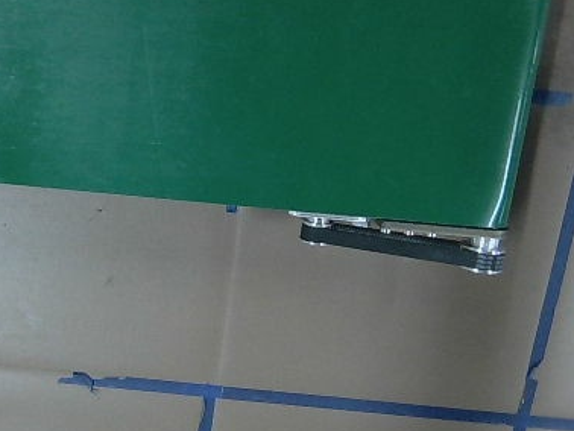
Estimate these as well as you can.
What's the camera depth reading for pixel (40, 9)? 37.9 cm.
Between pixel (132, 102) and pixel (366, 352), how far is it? 25.9 cm.
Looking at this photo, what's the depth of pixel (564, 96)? 49.9 cm.
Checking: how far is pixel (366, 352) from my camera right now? 52.9 cm.
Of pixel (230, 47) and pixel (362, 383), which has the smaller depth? Pixel (230, 47).
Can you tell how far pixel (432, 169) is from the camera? 42.6 cm.
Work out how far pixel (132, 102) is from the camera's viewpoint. 39.6 cm.
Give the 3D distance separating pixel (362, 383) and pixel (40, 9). 34.5 cm.
